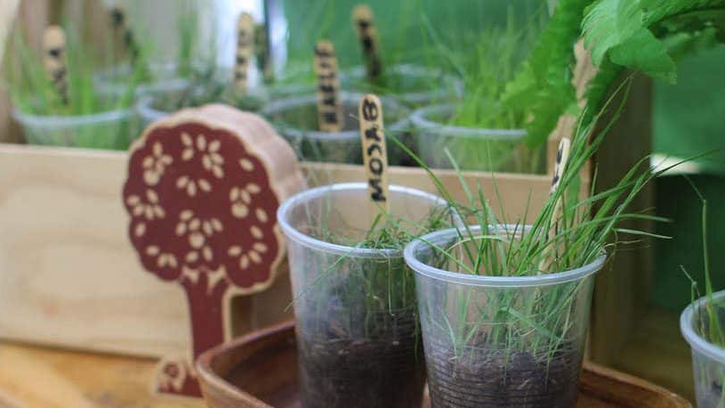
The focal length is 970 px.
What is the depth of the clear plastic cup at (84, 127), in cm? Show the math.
Edge pixels: (19, 128), (141, 127)
True span ~ 10.9 cm
Span in the image = sqrt((141 - 19)**2 + (128 - 127)**2) = 122 px
Distance = focal length * true span / span in the image = 970 * 10.9 / 122 = 86.7 cm
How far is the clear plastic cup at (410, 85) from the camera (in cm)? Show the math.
Edge pixels: (343, 80), (464, 88)
True span ~ 10.8 cm
Span in the image = sqrt((464 - 343)**2 + (88 - 80)**2) = 121 px
Distance = focal length * true span / span in the image = 970 * 10.8 / 121 = 86.6 cm
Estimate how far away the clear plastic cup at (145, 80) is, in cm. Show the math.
Edge pixels: (93, 83), (186, 79)
True span ~ 9.1 cm
Span in the image = sqrt((186 - 93)**2 + (83 - 79)**2) = 93 px
Distance = focal length * true span / span in the image = 970 * 9.1 / 93 = 94.9 cm
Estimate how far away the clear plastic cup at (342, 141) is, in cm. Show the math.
Edge pixels: (260, 113), (408, 114)
True span ~ 11.8 cm
Span in the image = sqrt((408 - 260)**2 + (114 - 113)**2) = 148 px
Distance = focal length * true span / span in the image = 970 * 11.8 / 148 = 77.3 cm
